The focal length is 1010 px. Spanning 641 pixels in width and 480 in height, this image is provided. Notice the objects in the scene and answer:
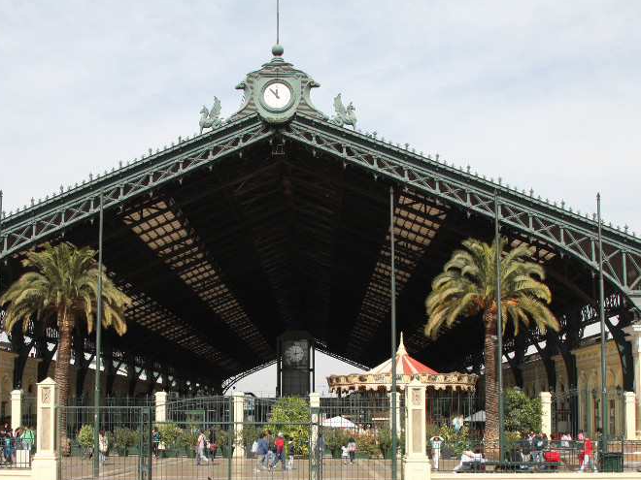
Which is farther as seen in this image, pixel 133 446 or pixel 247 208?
pixel 247 208

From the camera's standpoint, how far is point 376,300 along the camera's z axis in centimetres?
7684

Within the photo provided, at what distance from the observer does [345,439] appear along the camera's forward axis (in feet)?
139

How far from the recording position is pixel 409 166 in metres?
43.5

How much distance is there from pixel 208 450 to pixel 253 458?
2.07 m

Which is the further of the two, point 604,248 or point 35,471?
point 604,248

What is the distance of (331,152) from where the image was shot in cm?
4289

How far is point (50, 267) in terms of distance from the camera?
44.5m

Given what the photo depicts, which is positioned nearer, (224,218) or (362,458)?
(362,458)

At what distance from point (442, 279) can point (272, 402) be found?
32.5 ft

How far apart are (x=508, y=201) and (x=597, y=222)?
387 cm

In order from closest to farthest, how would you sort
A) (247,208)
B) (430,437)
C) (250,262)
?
1. (430,437)
2. (247,208)
3. (250,262)

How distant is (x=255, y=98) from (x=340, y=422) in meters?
14.5

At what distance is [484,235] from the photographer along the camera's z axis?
49411 millimetres

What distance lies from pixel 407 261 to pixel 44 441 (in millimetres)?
35945

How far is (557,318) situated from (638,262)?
40.3ft

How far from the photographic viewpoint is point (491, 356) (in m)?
44.5

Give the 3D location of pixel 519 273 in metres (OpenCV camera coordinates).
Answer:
(8.56, 1.46, 43.74)

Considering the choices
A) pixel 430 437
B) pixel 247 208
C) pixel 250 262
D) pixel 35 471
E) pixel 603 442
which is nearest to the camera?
pixel 35 471

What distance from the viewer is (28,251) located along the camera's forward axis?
45733mm

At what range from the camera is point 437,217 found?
49.8 m

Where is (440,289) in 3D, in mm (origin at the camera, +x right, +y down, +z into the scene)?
(5333, 2202, 45067)

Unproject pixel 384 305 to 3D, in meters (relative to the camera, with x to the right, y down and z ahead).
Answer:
(4.99, 5.18, 79.42)
